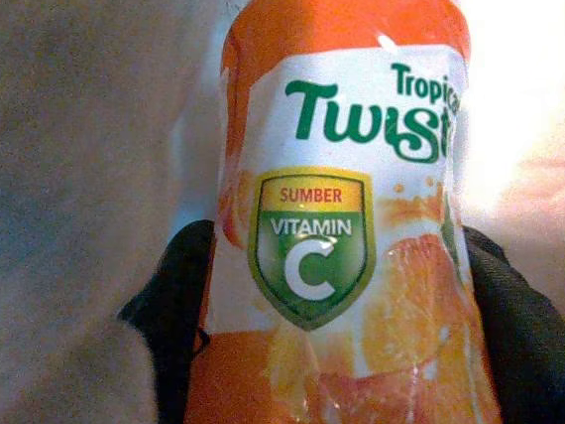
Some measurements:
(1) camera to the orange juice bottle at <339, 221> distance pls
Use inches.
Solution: 2.4 in.
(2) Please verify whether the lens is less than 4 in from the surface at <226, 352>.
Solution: Yes.
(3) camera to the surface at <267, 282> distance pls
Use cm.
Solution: 6.1 cm.
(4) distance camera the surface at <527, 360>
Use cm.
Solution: 6.3 cm.
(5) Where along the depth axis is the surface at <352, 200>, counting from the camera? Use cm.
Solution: 6.1 cm.
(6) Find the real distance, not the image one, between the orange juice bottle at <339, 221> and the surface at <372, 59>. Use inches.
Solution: 1.1 in.
